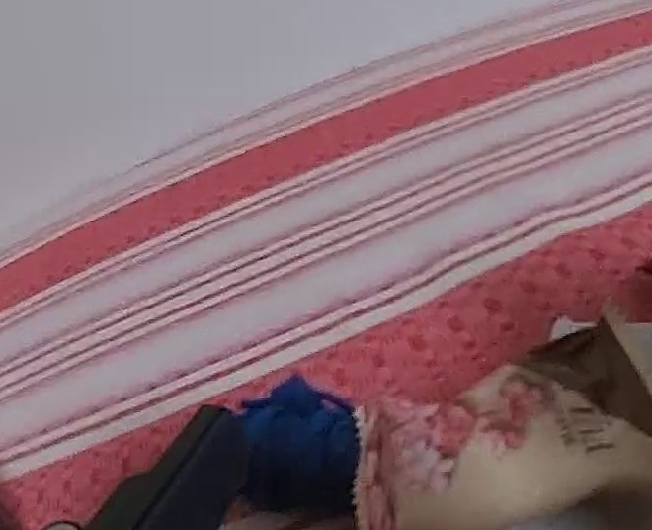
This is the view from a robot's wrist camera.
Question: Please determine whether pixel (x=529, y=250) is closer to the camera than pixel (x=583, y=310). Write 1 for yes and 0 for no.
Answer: 0

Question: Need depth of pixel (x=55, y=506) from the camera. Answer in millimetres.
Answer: 182

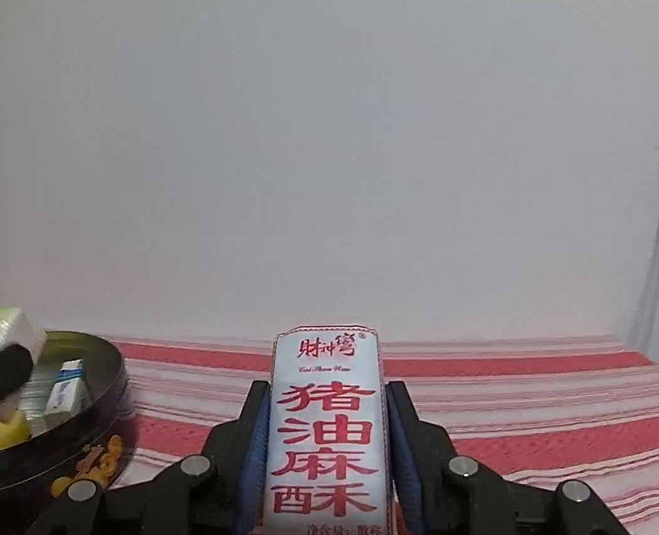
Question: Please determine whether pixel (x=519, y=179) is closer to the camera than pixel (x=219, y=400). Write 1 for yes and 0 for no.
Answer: 0

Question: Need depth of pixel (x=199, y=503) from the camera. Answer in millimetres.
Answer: 66

